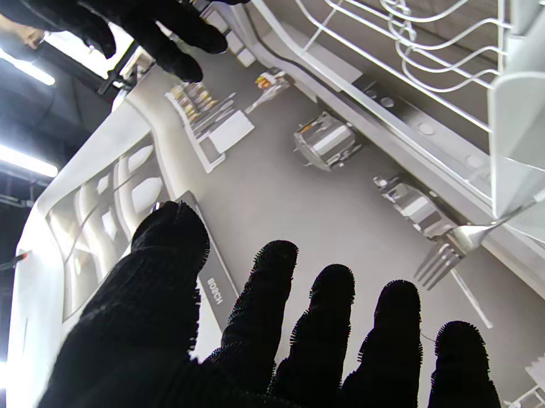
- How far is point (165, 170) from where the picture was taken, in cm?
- Maybe 77.9 centimeters.
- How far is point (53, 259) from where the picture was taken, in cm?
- Maybe 96.3 centimeters.
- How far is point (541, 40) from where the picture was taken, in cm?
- Maybe 8.5 centimeters.
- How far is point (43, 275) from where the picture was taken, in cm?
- Maybe 96.6 centimeters.
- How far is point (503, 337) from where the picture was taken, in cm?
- Maybe 33.4 centimeters.
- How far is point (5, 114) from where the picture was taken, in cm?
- Maybe 360.5 centimeters.
